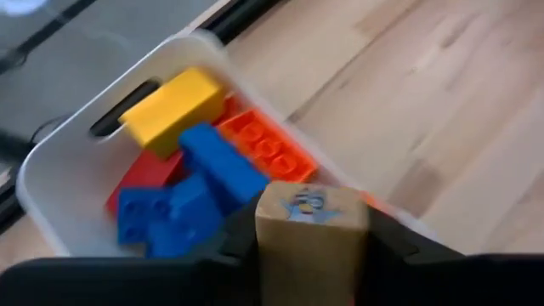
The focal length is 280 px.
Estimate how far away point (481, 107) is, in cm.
23.2
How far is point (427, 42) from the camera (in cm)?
25.2
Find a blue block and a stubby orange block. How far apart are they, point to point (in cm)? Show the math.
Blue block: at (144, 206), depth ≈ 16.8 cm
Stubby orange block: at (263, 143), depth ≈ 18.1 cm
Gap across the image ≈ 8.3 cm
Depth gap = 18.1 - 16.8 = 1.3 cm
Distance = √(gap across the image² + depth gap²) = √(8.3² + 1.3²) = 8.4 cm
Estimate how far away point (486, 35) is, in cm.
25.1
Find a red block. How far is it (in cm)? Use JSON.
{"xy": [154, 172], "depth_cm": 19.3}
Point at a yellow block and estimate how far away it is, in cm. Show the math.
Position in the image: (184, 104)
Opposite edges: (137, 141), (214, 80)
Apparent span = √((214 - 137)² + (141 - 80)²) = 98 px
True span ≈ 6.3 cm
Distance = focal length × true span / apparent span = 280 × 6.3 / 98 = 18.0 cm
